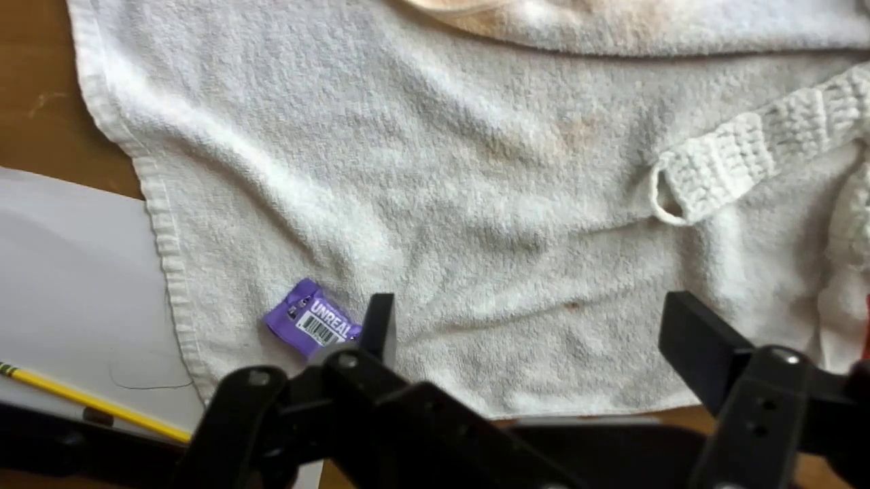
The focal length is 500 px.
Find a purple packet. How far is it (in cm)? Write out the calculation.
Location: (306, 319)
Endpoints: (292, 347), (333, 304)
Apparent size = sqrt((333 - 292)**2 + (347 - 304)**2) = 59 px
Real size ~ 4.1 cm
Depth = focal length * real size / apparent size = 500 * 4.1 / 59 = 34.7 cm
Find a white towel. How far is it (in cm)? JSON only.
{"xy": [476, 223], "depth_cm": 33.0}
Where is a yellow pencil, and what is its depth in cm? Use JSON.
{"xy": [102, 409], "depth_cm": 39.2}
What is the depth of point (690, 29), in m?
0.280
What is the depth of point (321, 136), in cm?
32.2
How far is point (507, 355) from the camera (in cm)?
36.5
